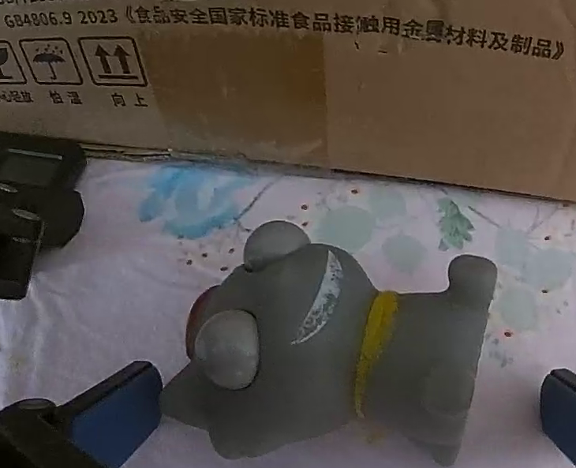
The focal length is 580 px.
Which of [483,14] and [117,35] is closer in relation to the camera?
[483,14]

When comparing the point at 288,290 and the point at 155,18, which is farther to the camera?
the point at 155,18

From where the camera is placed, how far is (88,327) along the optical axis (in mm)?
167

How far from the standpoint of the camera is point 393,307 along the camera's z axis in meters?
0.12

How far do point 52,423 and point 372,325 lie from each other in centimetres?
6.4

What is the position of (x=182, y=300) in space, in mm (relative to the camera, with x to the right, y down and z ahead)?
(-31, 19, 171)

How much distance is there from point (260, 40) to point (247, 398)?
92 mm

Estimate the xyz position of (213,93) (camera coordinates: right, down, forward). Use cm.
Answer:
(-2.3, -4.2, 17.1)

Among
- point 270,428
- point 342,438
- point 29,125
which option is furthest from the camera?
point 29,125

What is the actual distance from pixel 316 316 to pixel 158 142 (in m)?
0.11

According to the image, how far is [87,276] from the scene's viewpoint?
0.18 meters

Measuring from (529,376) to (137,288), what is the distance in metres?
0.12

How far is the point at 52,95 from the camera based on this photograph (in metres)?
0.19

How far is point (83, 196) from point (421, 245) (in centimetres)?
11.6

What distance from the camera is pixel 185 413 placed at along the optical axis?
13.2 cm

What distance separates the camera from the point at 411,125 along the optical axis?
0.538ft

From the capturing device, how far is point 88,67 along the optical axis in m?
0.17

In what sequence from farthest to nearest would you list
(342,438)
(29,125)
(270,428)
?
(29,125)
(342,438)
(270,428)

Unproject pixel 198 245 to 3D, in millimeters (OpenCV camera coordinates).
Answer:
(-28, 4, 181)

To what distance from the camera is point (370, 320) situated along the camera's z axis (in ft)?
0.38

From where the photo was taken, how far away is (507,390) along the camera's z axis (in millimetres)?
146

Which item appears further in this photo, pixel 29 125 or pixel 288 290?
pixel 29 125
